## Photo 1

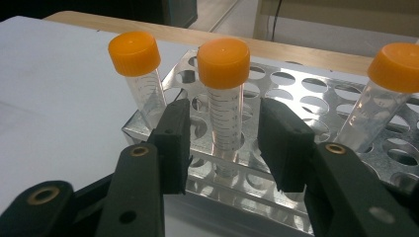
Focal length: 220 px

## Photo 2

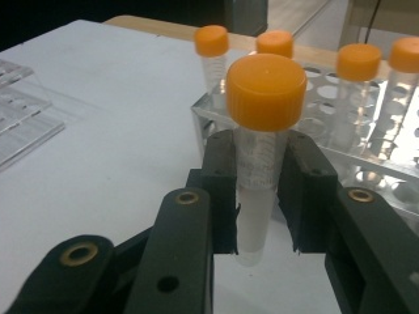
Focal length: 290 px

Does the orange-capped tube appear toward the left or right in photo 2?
Right

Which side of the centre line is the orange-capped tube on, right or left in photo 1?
Right

